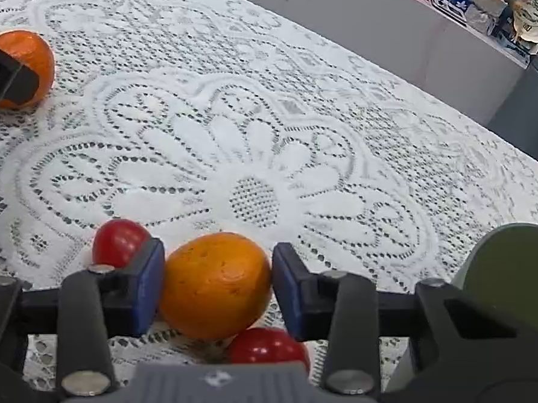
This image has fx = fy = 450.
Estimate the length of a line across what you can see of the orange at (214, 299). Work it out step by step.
Real size ≈ 3.7 cm
Endpoints: (208, 340), (225, 232)
Size in pixels = √((225 - 208)² + (340 - 232)²) = 109 px
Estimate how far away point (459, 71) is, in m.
1.482
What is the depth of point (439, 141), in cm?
38.1
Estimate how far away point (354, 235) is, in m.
0.248
